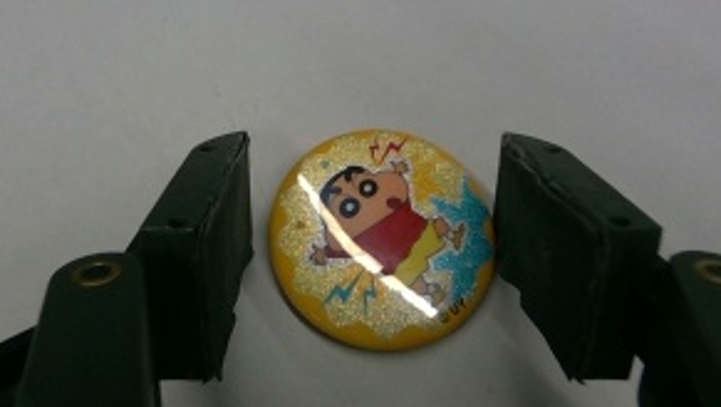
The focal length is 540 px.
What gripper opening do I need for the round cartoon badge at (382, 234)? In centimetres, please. 4.1 centimetres
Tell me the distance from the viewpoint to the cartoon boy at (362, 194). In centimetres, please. 10.5 centimetres
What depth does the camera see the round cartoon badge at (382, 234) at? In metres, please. 0.102 metres
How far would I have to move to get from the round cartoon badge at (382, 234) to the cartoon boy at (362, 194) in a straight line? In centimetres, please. 0.9 centimetres
